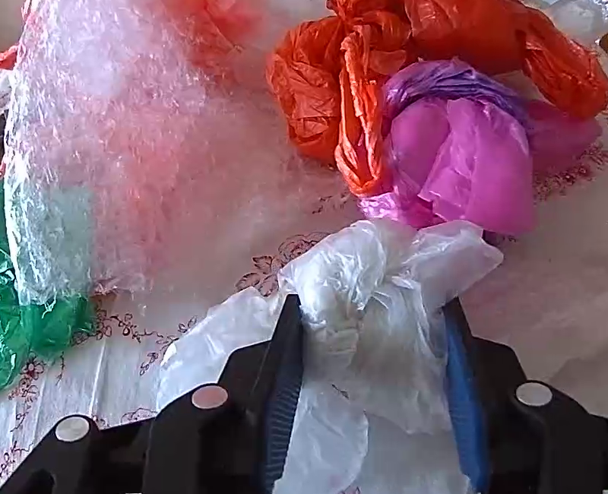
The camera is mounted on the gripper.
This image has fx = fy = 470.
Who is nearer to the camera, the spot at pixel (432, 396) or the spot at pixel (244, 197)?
spot at pixel (432, 396)
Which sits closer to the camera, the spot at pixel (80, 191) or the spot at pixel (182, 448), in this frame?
spot at pixel (182, 448)
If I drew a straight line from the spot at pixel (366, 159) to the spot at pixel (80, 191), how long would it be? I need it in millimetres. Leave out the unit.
98
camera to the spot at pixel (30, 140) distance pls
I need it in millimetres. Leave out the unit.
143
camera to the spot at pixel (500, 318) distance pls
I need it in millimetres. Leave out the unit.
142
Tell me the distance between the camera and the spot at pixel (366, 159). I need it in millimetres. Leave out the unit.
147
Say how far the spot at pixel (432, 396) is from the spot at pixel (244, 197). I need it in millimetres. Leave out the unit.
122
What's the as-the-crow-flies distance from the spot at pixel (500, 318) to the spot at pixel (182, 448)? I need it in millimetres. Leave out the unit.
110
